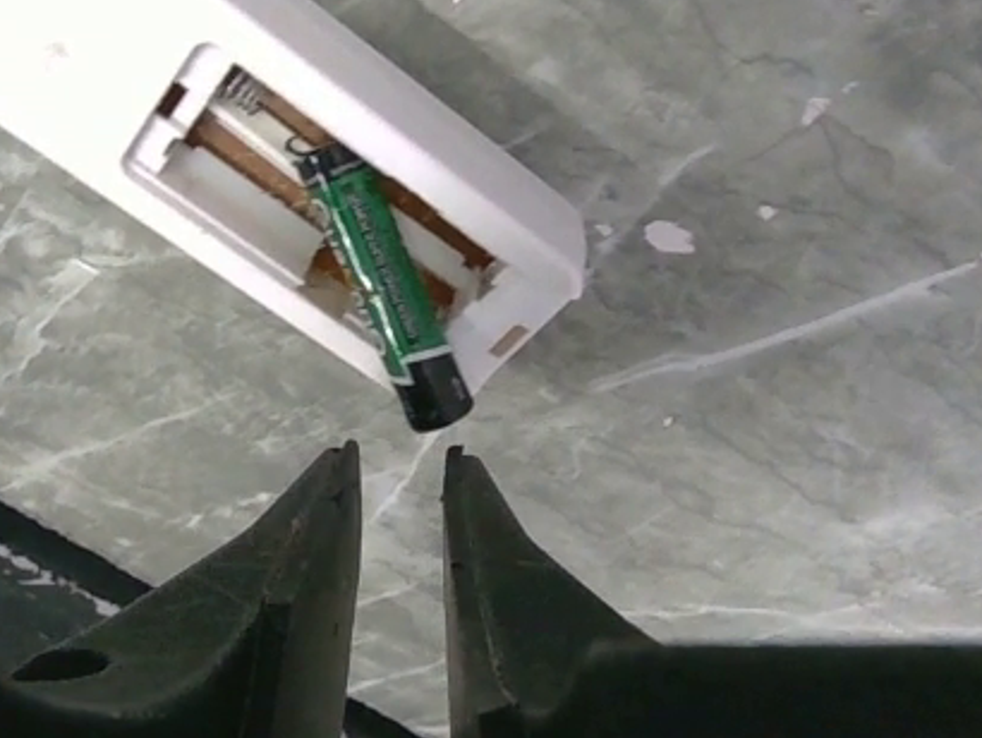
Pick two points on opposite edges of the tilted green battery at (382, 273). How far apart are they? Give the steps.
True size ≈ 4.2 cm
Endpoints: (328, 149), (449, 425)
Size in pixels = √((449 − 328)² + (425 − 149)²) = 301 px
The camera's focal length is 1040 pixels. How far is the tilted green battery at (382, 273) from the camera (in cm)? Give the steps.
Depth = focal length × true size ÷ size in pixels = 1040 × 4.2 ÷ 301 = 14.5 cm
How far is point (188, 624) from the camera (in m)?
0.08
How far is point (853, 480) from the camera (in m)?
0.19
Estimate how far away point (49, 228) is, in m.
0.17
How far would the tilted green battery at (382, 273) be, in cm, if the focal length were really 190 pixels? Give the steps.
Depth = focal length × true size ÷ size in pixels = 190 × 4.2 ÷ 301 = 2.7 cm
